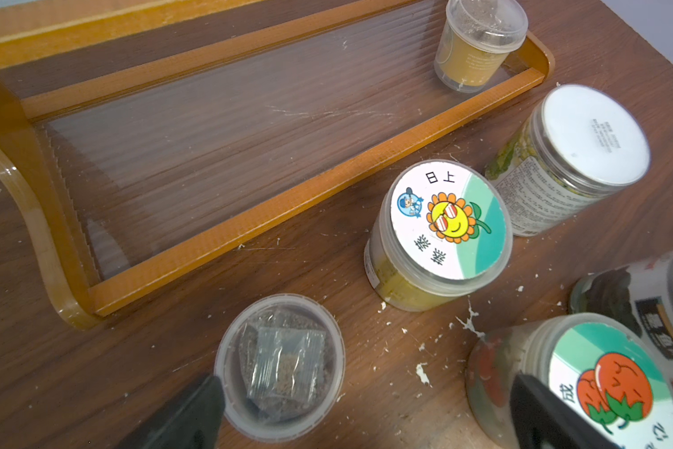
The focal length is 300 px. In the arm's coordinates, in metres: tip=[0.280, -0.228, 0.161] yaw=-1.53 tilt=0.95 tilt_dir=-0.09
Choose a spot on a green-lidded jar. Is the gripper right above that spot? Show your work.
Green-lidded jar: pixel (440, 245)
Where the gripper would land: (337, 376)
Gap right in the picture ≈ 0.058 m
Gap up in the picture ≈ 0.066 m
Picture right, in the arm's axes = (cos(yaw), sin(yaw)) = (cos(-1.53), sin(-1.53)) = (0.041, -0.999)
Picture up, in the arm's axes = (-sin(yaw), cos(yaw)) = (0.999, 0.041)
Move = gap right * picture right + gap up * picture up = 0.058 * (0.041, -0.999) + 0.066 * (0.999, 0.041) = (0.068, -0.055) m
New position = tip + move = (0.280, -0.228) + (0.068, -0.055) = (0.348, -0.283) m
Length of the move = sqrt(0.068^2 + (-0.055)^2) = 0.087 m
Lined up (within 0.02 m)? 0.087 >= 0.02, so no
